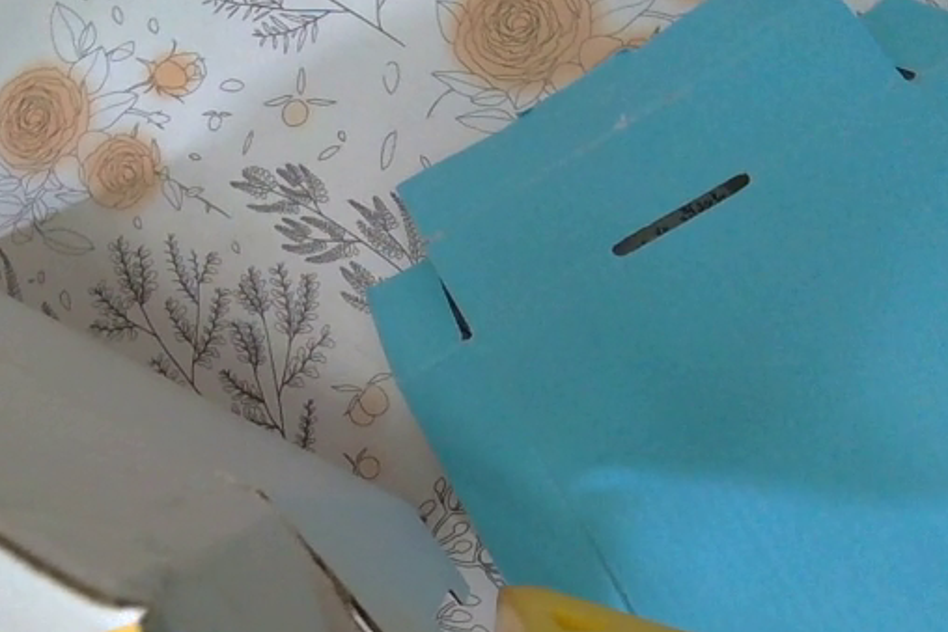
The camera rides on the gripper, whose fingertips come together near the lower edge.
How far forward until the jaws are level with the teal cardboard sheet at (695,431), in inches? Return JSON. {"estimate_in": 3.6}
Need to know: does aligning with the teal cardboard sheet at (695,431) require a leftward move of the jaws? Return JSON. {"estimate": false}
